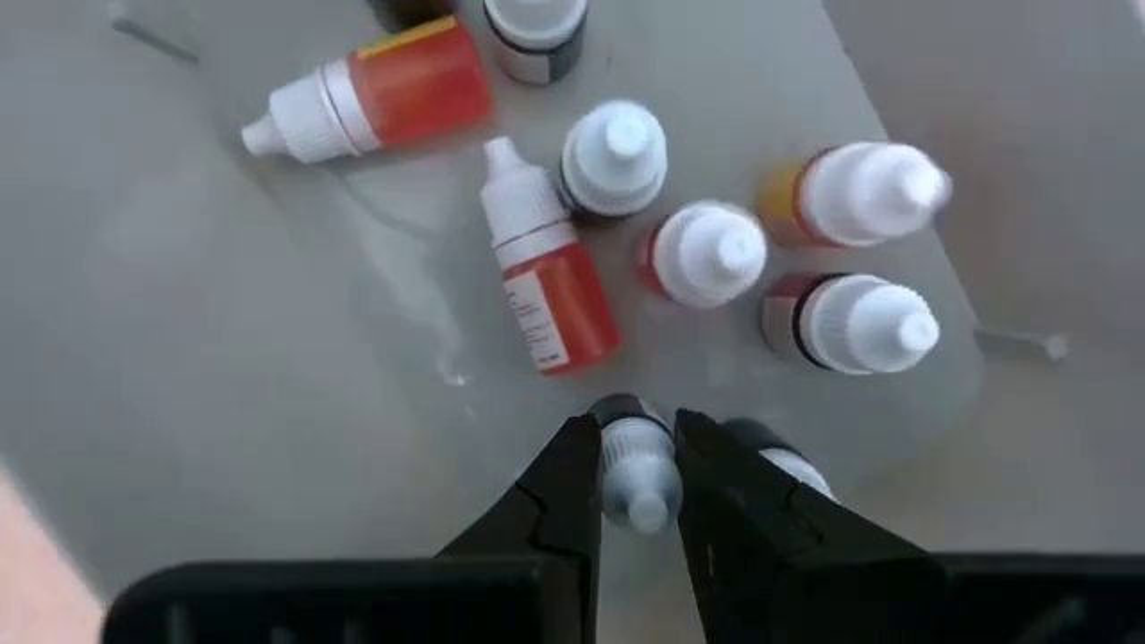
Operator: Camera distance of the white cap at 709,253, in inches? Just the number.
Robot: 4.1
Operator: How much jaw opening does the white cap at 709,253 require, in inches? Just the number.
Robot: 0.8
